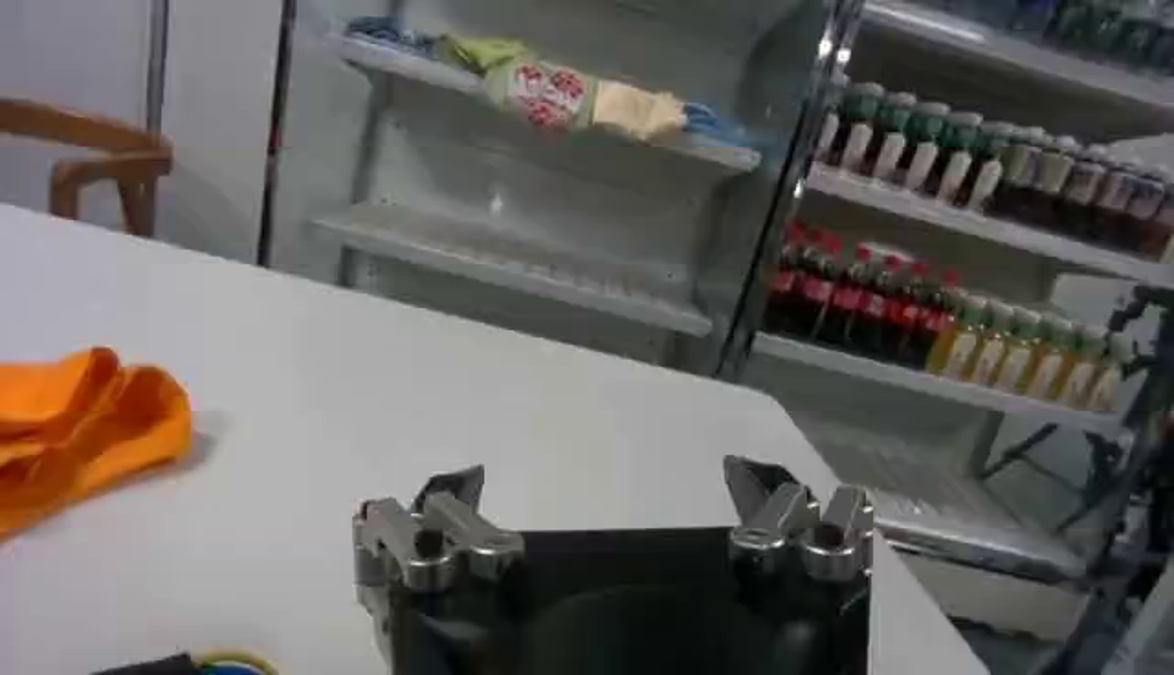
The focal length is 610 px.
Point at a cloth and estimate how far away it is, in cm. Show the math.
Pixel: (637, 112)
Edges: (595, 104), (685, 123)
Apparent size = sqrt((685 - 595)^2 + (123 - 104)^2) = 92 px
Physical size: about 18.1 cm
Depth = focal length * physical size / apparent size = 610 * 18.1 / 92 = 120.0 cm
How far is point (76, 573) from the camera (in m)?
0.247
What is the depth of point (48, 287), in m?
0.487
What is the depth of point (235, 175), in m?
1.792
